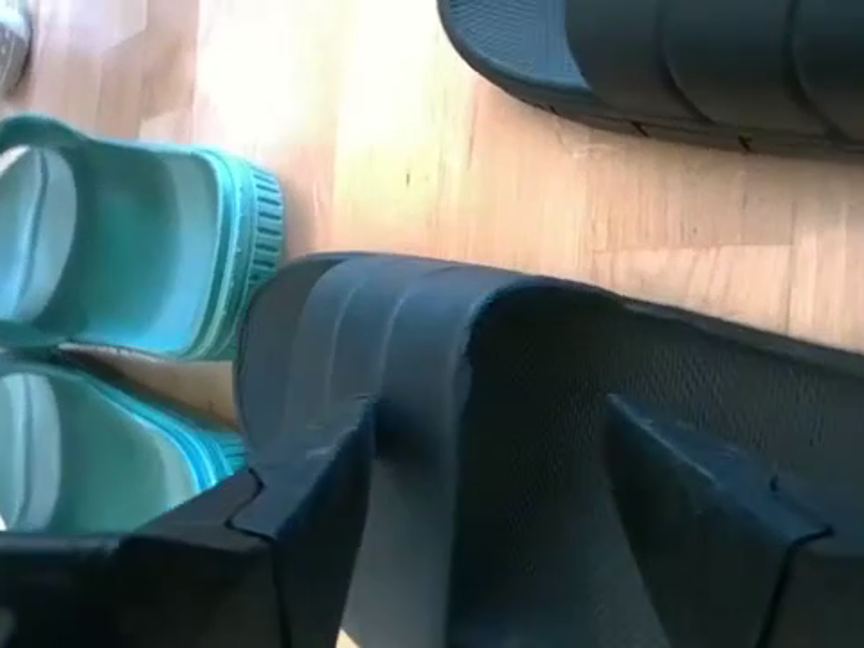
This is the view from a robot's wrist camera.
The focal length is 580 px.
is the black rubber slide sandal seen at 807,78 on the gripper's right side yes
